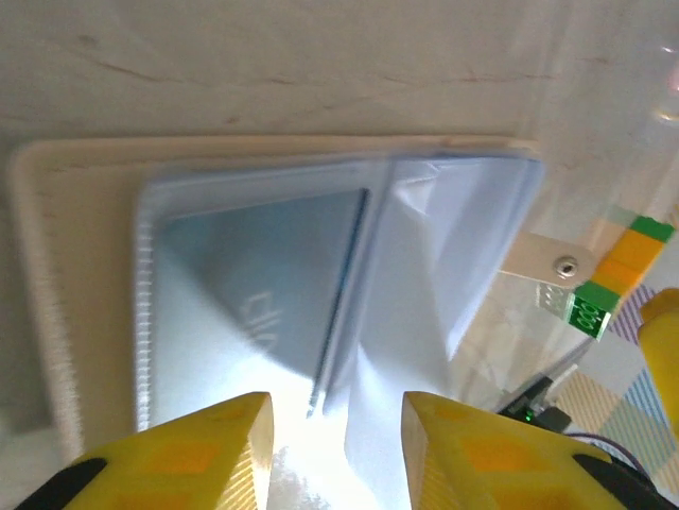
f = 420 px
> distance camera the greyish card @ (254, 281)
3.9 inches
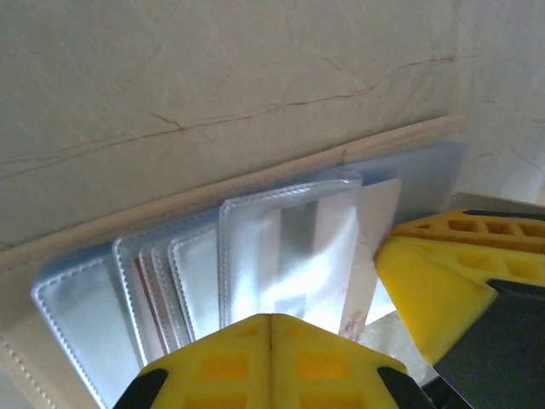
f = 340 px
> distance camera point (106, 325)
3.6 inches
